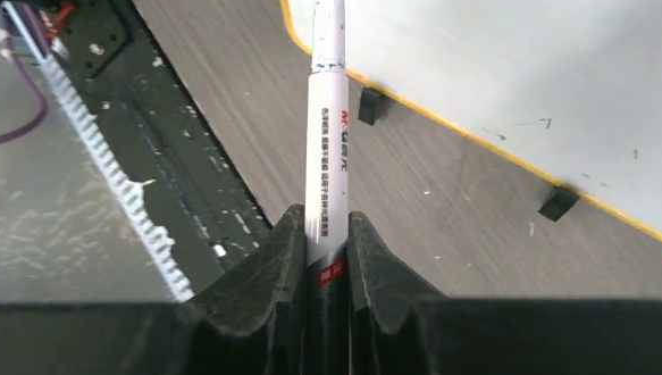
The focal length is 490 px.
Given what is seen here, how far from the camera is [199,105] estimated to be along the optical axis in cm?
43.1

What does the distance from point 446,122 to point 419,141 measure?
0.038m

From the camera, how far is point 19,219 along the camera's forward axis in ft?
1.782

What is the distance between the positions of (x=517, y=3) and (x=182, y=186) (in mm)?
337

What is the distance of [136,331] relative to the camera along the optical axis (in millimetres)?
34

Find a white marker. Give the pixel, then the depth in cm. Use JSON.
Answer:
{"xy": [327, 109], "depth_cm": 11.7}

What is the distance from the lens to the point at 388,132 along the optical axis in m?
0.369

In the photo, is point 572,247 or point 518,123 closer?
point 518,123

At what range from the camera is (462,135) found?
0.345 m

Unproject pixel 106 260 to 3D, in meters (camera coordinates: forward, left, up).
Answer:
(0.502, 0.227, -0.073)

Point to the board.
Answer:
[566,30]

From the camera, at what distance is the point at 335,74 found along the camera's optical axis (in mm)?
119

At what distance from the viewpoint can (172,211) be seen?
458mm

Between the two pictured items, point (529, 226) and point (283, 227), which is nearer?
point (283, 227)

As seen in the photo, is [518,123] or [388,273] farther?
[518,123]

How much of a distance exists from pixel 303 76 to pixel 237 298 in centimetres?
32.4

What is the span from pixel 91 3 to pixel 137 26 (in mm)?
54

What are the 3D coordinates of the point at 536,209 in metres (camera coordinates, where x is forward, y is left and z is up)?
(0.338, -0.142, -0.015)

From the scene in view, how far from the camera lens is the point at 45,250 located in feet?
1.749
